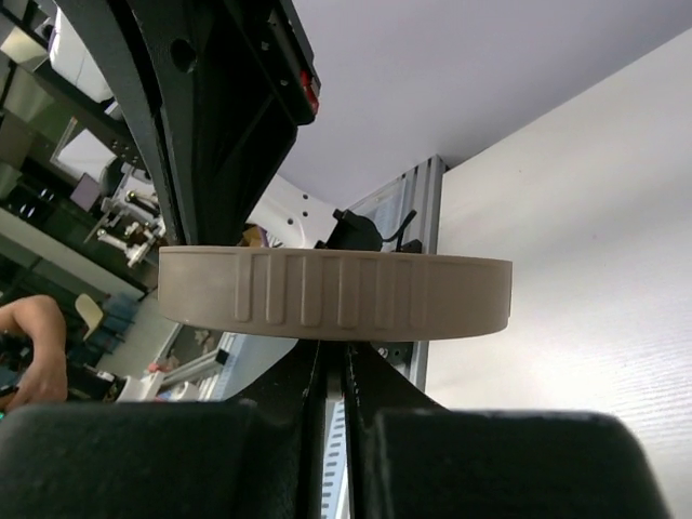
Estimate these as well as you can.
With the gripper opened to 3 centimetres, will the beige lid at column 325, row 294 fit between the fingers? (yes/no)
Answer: yes
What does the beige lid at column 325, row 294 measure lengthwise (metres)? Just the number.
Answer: 0.092
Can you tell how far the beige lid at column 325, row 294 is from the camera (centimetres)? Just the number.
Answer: 9.1
